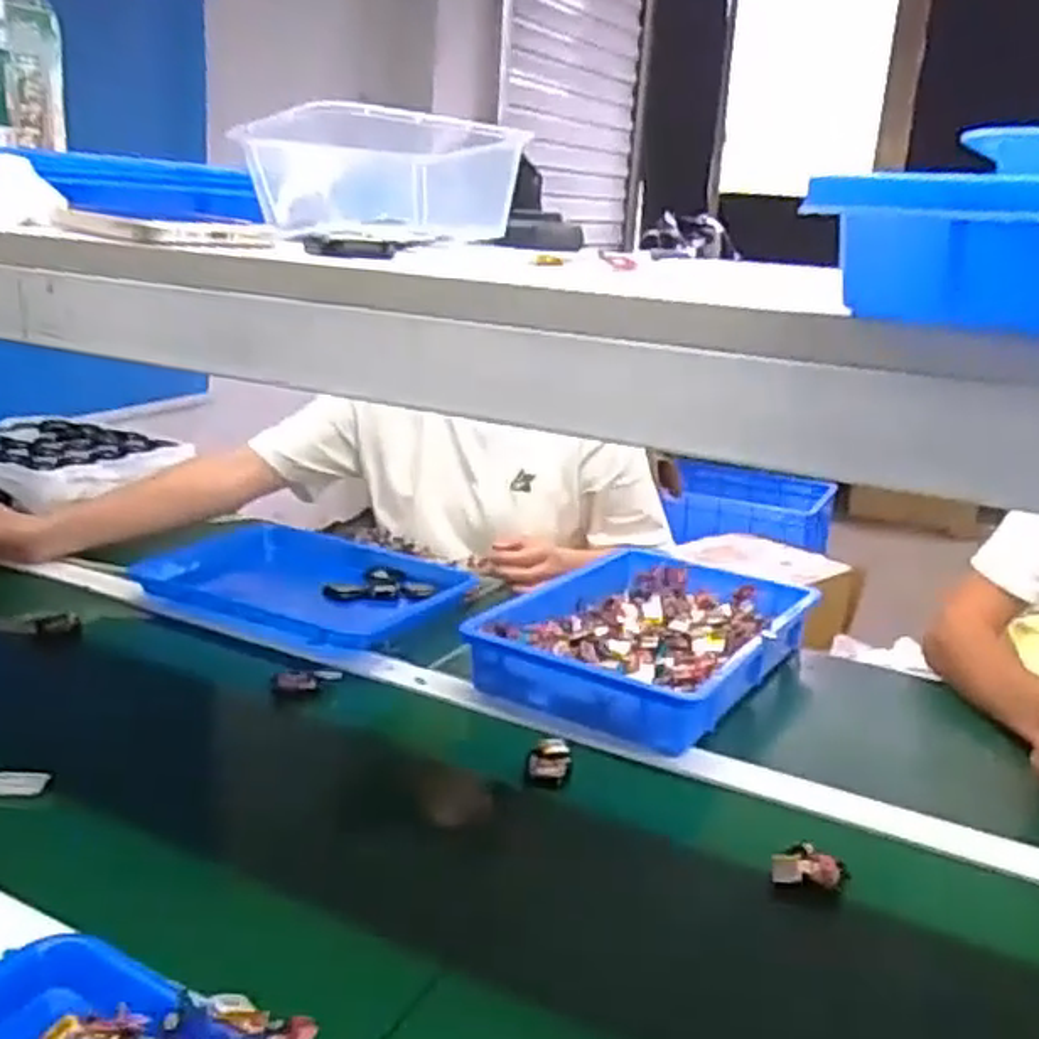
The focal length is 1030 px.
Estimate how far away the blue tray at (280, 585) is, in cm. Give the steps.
Endpoints: (128, 569), (476, 585)
Real size: about 38.9 cm
Apparent size = sqrt((476 - 128)^2 + (585 - 569)^2) = 348 px
Depth = focal length * real size / apparent size = 1030 * 38.9 / 348 = 115.1 cm
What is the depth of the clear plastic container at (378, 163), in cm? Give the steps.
Endpoints: (227, 134), (524, 150)
Real size: about 18.1 cm
Apparent size = sqrt((524 - 227)^2 + (150 - 134)^2) = 297 px
Depth = focal length * real size / apparent size = 1030 * 18.1 / 297 = 62.8 cm
